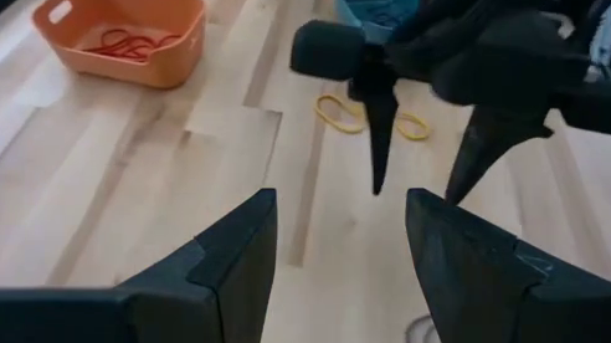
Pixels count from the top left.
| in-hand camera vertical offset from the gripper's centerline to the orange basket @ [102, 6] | Up by 1.4 inches |
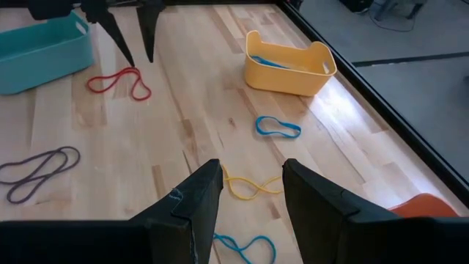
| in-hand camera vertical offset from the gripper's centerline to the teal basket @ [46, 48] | Up by 1.8 inches |
